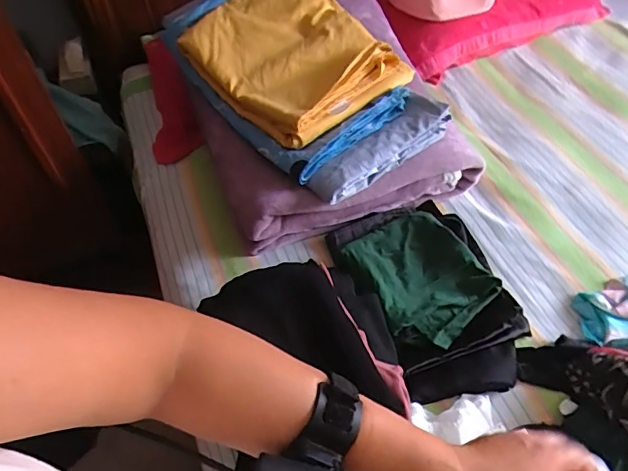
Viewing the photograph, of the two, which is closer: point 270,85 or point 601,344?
point 601,344

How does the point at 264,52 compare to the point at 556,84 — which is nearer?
the point at 264,52

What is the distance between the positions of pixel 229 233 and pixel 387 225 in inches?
12.43

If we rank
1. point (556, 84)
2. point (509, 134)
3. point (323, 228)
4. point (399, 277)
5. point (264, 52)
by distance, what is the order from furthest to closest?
point (556, 84), point (509, 134), point (264, 52), point (323, 228), point (399, 277)

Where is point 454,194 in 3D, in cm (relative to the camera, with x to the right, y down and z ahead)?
(29.6, -8.7, 103.3)

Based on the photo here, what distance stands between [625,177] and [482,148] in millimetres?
301

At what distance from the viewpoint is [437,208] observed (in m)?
1.025

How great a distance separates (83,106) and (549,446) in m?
1.167

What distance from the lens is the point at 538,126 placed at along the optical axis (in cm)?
118.0

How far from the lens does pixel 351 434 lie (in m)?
0.332

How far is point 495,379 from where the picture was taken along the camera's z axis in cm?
77.8

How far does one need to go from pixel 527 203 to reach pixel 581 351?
0.351m

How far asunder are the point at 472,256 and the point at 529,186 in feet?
0.992

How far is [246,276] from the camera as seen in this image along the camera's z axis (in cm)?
78.2

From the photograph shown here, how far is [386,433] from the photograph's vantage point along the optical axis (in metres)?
0.341

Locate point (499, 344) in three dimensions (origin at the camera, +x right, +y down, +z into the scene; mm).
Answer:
(300, 177, 797)

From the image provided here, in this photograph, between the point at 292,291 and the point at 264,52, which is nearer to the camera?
the point at 292,291

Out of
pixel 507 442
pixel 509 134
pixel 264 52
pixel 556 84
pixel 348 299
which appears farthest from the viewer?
pixel 556 84

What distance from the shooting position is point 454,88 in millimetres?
1266

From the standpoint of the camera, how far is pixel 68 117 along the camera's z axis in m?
1.079

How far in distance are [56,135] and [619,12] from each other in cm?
157.3

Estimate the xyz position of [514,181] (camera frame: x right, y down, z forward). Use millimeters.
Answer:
(436, -118, 1072)

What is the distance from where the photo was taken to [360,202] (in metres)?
0.894
